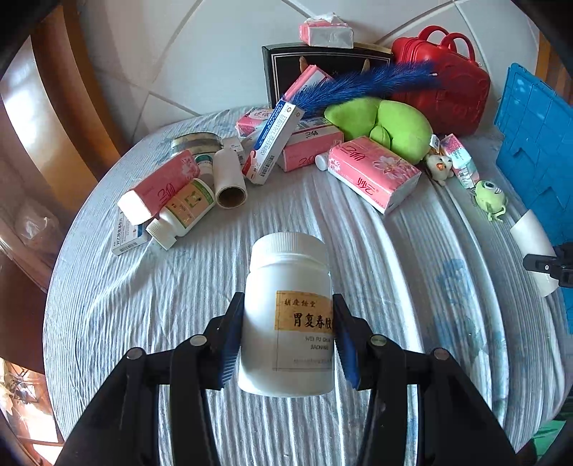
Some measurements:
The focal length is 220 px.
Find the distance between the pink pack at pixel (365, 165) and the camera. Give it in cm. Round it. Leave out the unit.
27
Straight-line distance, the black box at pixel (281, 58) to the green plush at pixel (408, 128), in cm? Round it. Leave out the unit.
27
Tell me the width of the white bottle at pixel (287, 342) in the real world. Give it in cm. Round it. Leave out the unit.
4
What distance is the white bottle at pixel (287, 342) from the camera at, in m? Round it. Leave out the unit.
0.08
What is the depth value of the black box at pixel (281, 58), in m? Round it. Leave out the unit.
0.31
